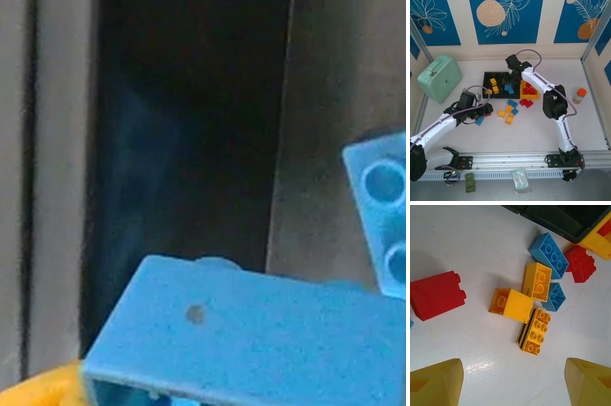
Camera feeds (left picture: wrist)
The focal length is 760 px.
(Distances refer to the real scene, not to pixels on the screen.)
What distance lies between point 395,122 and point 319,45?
23 millimetres

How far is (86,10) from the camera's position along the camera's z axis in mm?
98

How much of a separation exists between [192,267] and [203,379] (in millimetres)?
17

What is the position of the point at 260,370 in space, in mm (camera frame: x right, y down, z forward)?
(6, 16, 74)

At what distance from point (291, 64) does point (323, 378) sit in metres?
0.102

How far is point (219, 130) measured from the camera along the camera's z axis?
14.0cm

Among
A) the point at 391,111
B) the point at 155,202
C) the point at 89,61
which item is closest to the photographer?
the point at 89,61

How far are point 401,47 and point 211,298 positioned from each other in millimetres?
91

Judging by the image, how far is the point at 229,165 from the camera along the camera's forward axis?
0.479 ft

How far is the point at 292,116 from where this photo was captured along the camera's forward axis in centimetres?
16.5

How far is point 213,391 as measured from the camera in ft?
0.236

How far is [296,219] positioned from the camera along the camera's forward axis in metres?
0.170

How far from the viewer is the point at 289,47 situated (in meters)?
0.163

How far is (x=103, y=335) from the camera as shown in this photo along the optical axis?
78 millimetres

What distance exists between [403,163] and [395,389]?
0.075m

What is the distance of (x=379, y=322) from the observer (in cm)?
8.0

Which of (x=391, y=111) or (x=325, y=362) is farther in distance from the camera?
(x=391, y=111)

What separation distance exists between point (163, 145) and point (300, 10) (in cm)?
5.7

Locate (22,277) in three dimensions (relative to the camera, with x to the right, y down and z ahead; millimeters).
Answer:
(-26, 11, 112)

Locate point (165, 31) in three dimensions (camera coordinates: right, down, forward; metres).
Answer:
(-0.006, -0.026, 0.115)

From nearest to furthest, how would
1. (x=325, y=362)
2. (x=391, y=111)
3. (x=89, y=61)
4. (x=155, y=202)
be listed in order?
1. (x=325, y=362)
2. (x=89, y=61)
3. (x=155, y=202)
4. (x=391, y=111)

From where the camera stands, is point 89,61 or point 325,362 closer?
point 325,362
